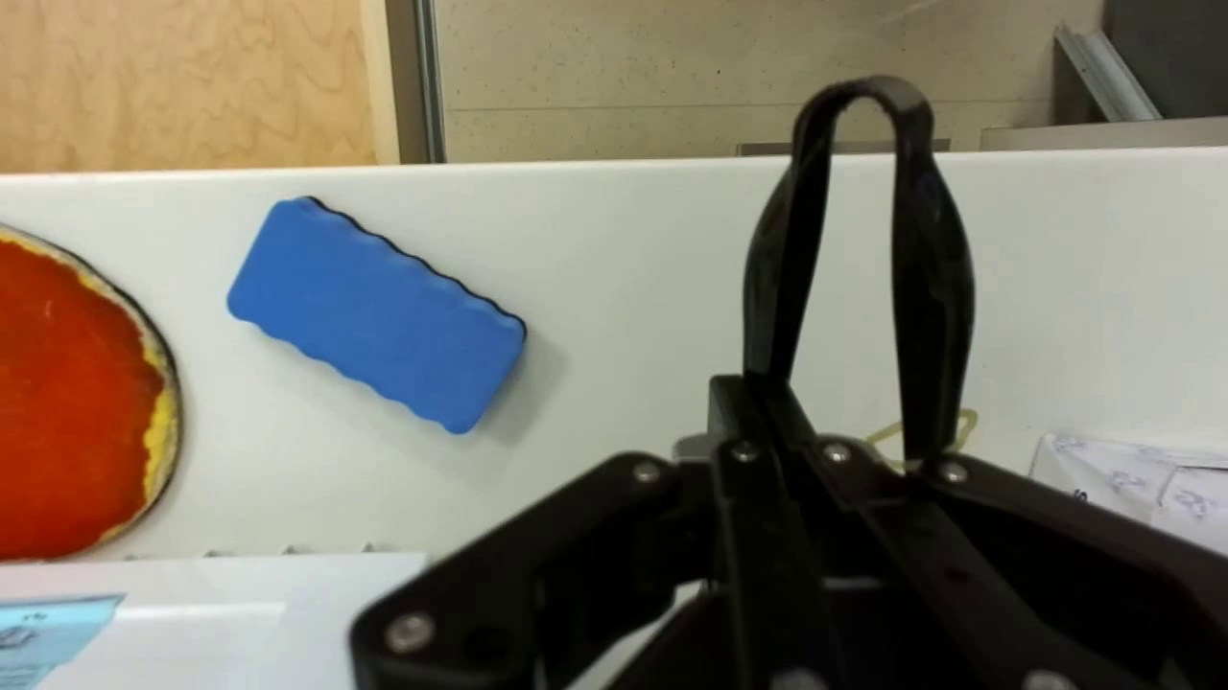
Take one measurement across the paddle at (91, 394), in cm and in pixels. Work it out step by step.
Actual span ≈ 12.4 cm
Endpoints: (91, 268), (91, 547)
Span in pixels = 547 - 268 = 279 px
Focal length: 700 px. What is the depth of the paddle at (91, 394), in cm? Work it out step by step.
Distance = focal length · actual span / span in pixels = 700 · 12.4 / 279 = 31.1 cm
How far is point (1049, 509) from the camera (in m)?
0.109
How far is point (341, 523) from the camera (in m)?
0.323
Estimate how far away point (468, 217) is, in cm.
28.4
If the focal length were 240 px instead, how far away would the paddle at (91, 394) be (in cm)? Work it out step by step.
Distance = focal length · actual span / span in pixels = 240 · 12.4 / 279 = 10.7 cm
